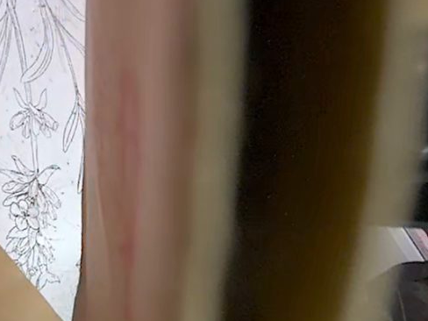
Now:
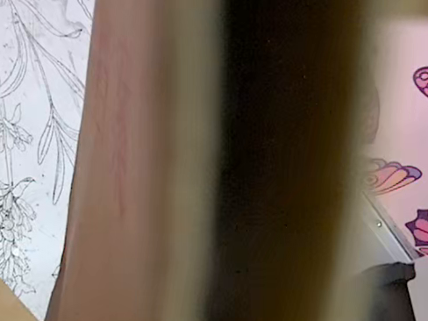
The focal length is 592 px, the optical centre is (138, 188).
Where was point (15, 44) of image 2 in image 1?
[41, 28]
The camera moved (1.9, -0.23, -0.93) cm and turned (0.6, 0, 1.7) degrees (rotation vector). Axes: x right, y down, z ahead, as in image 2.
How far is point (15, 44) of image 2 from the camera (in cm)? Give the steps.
In image 1: (41, 28)
Lens distortion: small, but non-square pixels can throw off triangulation
Depth by eye ≈ 45.6 cm
